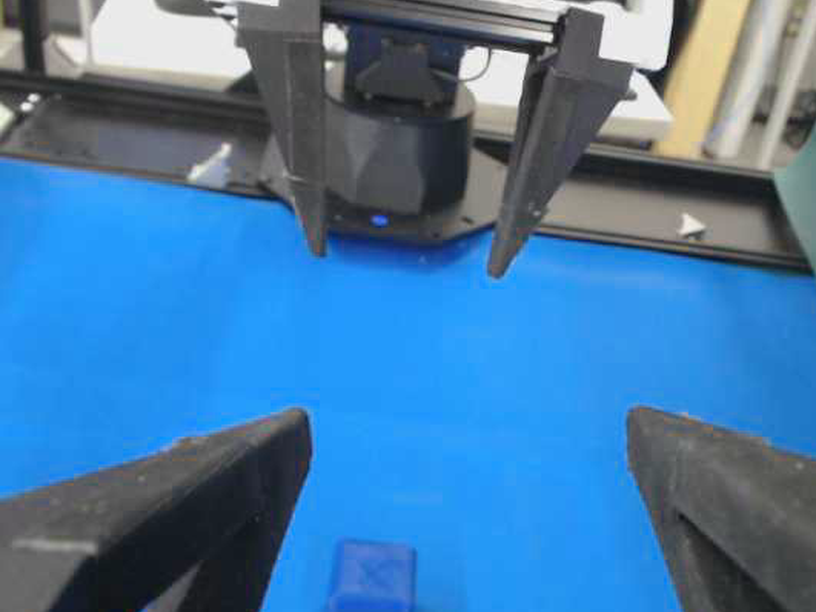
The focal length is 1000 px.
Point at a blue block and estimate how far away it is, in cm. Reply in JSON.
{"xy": [374, 577], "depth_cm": 43.7}
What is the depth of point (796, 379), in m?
0.703
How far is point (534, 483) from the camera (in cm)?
57.4
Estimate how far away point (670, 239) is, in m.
0.807
